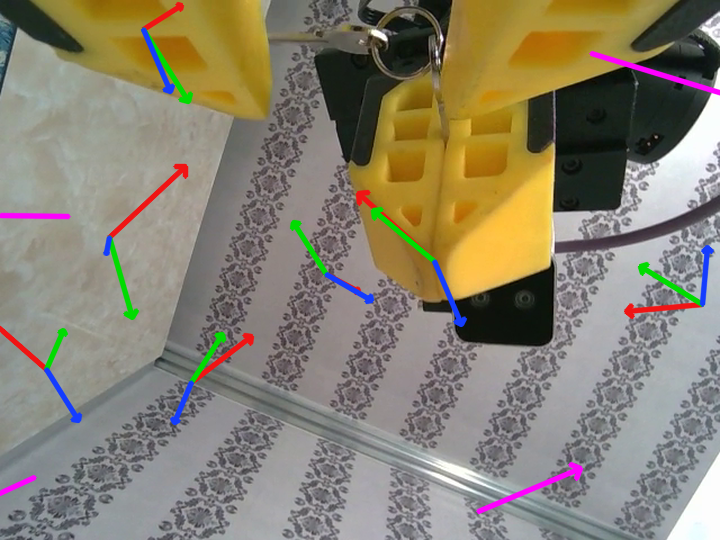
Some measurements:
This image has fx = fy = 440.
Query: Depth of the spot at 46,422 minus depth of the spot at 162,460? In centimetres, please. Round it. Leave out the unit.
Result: -8
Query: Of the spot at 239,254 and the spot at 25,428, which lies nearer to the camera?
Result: spot at 25,428
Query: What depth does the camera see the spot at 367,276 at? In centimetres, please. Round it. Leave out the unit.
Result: 76
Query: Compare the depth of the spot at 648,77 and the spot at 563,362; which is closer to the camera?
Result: spot at 648,77
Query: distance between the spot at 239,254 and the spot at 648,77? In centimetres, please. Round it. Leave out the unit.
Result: 68
